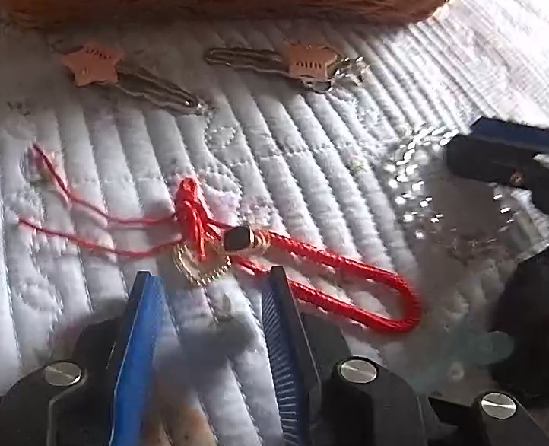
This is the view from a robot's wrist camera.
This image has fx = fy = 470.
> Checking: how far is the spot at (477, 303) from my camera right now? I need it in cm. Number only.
15.8
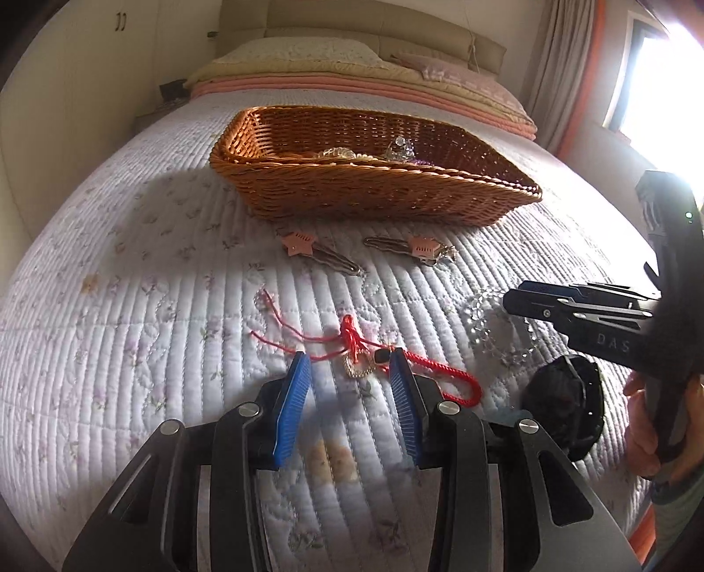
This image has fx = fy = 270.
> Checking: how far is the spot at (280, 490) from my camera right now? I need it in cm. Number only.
8.8
